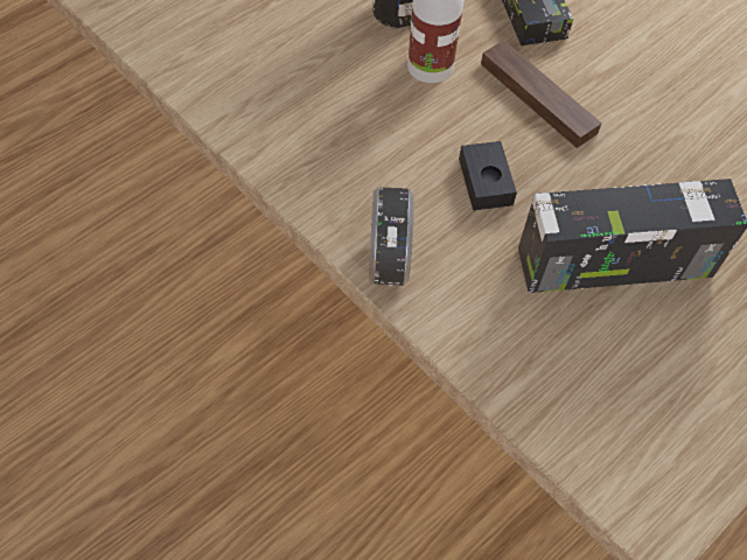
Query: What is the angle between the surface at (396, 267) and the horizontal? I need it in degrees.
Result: 72°
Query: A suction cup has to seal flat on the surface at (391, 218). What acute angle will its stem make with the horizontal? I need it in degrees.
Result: 77°
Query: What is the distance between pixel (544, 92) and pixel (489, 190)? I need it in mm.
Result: 143 mm
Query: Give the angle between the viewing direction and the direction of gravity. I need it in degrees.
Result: 31°
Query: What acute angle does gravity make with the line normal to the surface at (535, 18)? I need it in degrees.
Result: 2°
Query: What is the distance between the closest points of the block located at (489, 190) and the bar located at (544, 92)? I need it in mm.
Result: 68 mm
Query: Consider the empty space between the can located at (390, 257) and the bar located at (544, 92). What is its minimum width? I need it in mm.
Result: 195 mm
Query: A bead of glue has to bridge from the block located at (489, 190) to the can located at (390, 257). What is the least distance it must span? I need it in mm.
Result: 67 mm
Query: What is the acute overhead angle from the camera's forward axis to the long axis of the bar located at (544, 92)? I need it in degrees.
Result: 41°
